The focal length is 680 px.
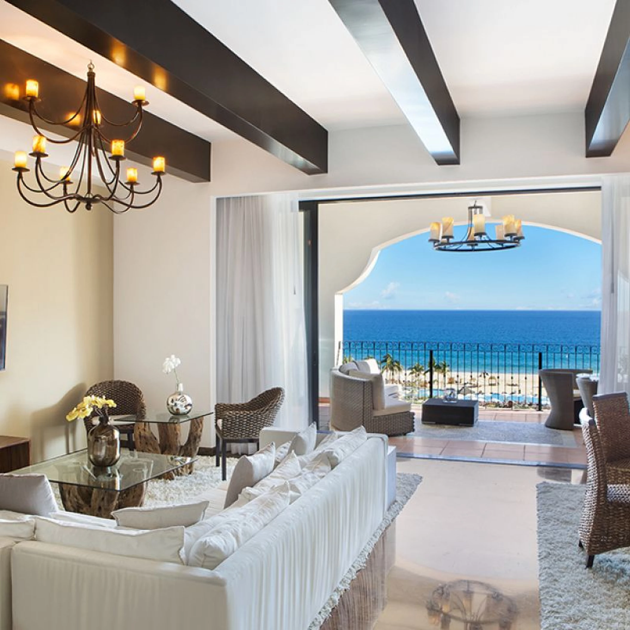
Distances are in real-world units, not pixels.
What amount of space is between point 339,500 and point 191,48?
2.54 m

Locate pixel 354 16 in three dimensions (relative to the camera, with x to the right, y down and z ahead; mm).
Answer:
(164, -1238, 2799)

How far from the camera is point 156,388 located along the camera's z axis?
695 centimetres

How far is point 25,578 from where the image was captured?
2502 millimetres

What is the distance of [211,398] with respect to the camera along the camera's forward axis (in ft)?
22.1

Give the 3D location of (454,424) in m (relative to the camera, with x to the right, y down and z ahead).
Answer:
(1.75, 1.36, 8.45)

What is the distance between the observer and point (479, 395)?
43.7 feet

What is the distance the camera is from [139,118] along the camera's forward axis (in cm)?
441

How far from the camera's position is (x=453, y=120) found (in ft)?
18.1

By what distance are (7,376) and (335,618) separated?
3.82m

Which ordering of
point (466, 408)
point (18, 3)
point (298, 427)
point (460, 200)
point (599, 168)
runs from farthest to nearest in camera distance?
point (460, 200) > point (466, 408) > point (298, 427) > point (599, 168) > point (18, 3)

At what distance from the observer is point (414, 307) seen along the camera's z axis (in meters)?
18.5

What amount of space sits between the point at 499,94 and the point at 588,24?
138 centimetres

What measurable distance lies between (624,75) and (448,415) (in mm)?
5583

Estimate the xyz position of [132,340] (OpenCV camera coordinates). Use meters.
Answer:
(-1.90, 0.27, 7.04)

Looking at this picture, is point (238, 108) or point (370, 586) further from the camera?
point (238, 108)

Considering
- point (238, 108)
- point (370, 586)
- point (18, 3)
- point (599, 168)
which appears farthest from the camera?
point (599, 168)

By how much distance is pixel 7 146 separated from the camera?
535 centimetres

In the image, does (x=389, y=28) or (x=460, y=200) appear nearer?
(x=389, y=28)

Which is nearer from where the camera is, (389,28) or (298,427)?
(389,28)

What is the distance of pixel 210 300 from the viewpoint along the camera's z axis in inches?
265

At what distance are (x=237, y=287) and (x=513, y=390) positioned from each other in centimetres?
1005

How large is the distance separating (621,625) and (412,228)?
781 centimetres
